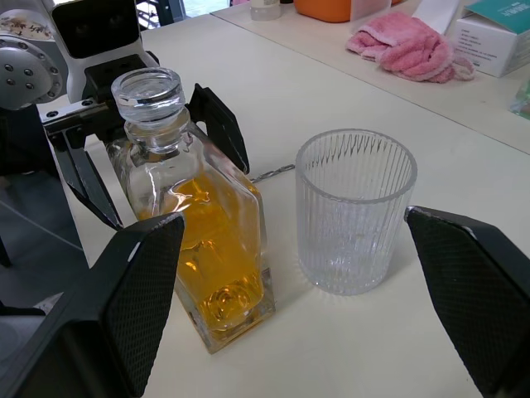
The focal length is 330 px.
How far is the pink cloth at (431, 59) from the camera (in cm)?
49.4
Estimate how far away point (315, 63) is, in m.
0.519
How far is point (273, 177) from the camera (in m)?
0.326
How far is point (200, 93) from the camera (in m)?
0.215
